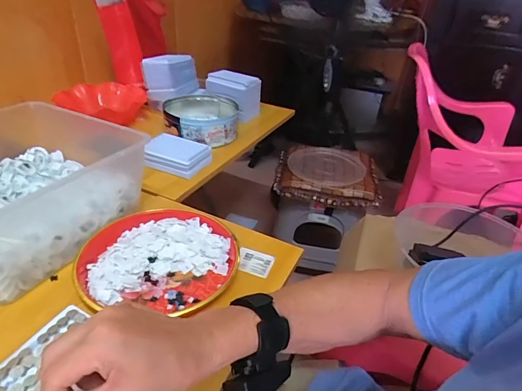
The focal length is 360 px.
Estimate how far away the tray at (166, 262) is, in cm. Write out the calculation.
Edges: (77, 256), (238, 267)
Real span ≈ 23.7 cm
Span in pixels = sqrt((238 - 77)^2 + (267 - 256)^2) = 161 px
Distance from the camera = focal length * real span / span in pixels = 360 * 23.7 / 161 = 53.0 cm
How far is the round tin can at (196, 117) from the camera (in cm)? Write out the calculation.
Edges: (164, 118), (238, 118)
Real span ≈ 19.1 cm
Span in pixels = 238 - 164 = 74 px
Distance from the camera = focal length * real span / span in pixels = 360 * 19.1 / 74 = 92.9 cm
